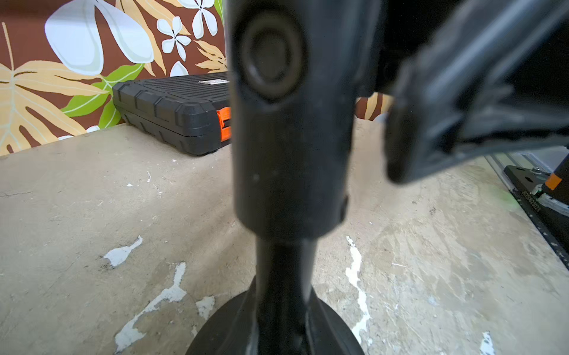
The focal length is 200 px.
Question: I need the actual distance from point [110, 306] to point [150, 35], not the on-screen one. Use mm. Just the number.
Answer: 565

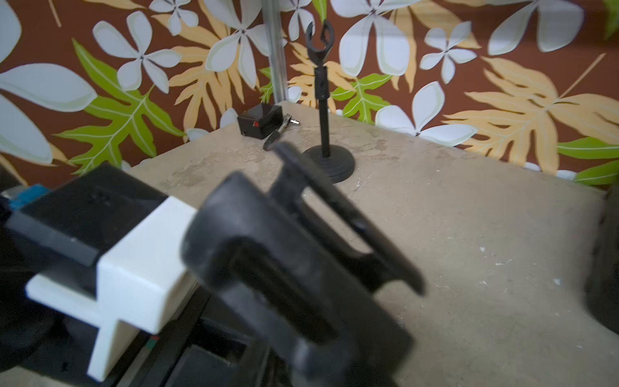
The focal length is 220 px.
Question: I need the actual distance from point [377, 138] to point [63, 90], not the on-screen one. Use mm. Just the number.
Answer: 630

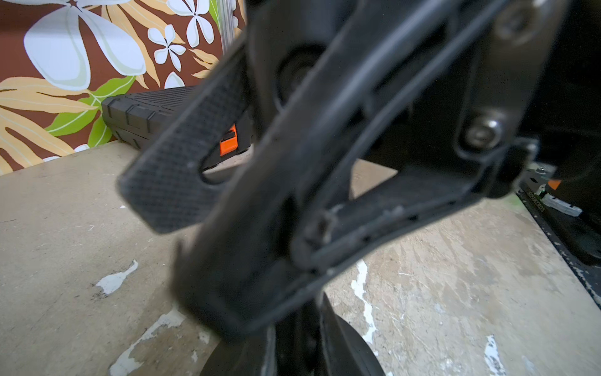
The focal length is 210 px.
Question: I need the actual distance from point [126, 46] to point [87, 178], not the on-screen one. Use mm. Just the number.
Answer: 314

